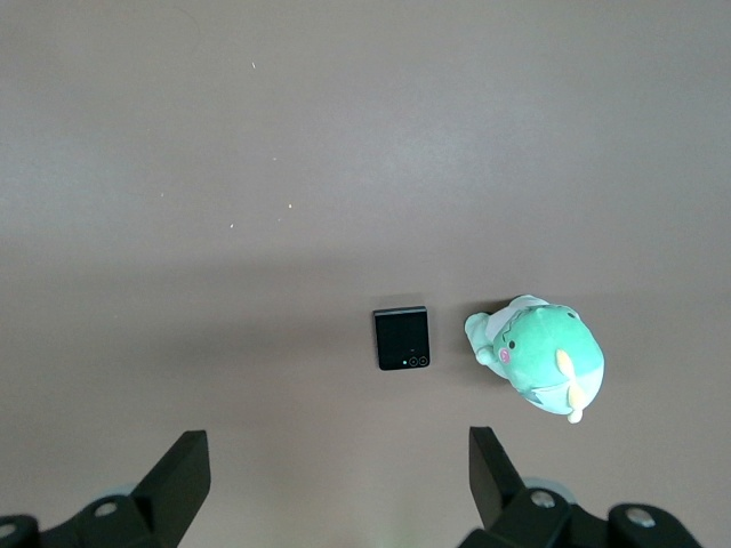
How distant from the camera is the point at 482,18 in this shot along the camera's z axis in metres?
0.536

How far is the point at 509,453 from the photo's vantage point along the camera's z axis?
636 mm

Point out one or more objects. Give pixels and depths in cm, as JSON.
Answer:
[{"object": "worktop", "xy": [343, 137], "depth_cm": 56.0}]

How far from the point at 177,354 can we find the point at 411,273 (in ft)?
1.120

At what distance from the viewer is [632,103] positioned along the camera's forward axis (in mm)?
553

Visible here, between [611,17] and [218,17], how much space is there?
0.481 metres

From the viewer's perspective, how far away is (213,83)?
54.9 centimetres

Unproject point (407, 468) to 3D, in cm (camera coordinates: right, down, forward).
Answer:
(5.7, 28.1, 64.0)

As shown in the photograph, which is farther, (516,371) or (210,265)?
(210,265)

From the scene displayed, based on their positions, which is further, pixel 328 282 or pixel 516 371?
pixel 328 282

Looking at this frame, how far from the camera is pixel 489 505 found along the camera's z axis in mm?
127

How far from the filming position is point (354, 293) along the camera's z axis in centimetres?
59.5

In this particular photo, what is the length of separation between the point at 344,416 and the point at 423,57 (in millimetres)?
487

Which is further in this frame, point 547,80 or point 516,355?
point 547,80

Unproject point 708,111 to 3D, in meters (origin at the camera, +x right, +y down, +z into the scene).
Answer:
(0.431, -0.208, 0.554)

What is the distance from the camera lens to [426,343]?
59.9 centimetres

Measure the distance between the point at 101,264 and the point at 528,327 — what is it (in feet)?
1.783

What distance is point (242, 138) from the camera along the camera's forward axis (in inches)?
22.08
